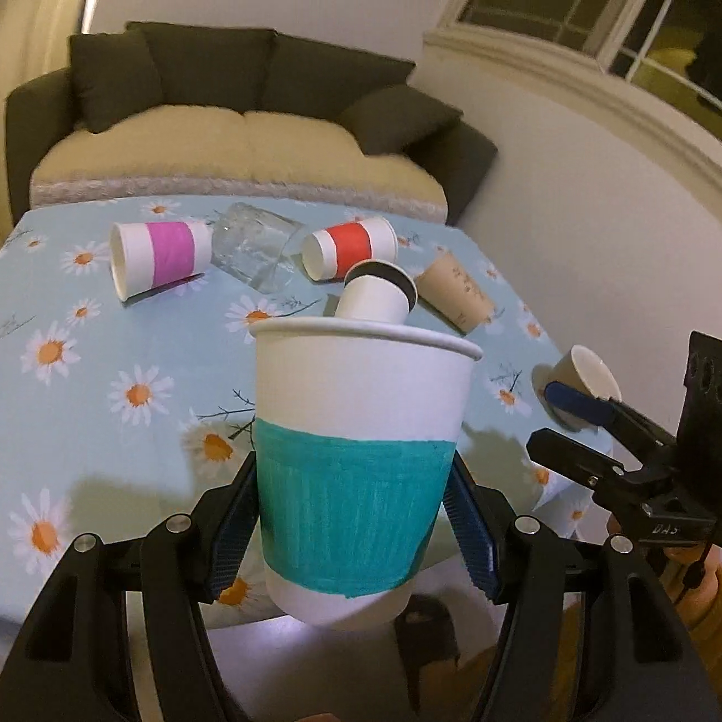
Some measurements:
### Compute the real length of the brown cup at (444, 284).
approx. 8.9 centimetres

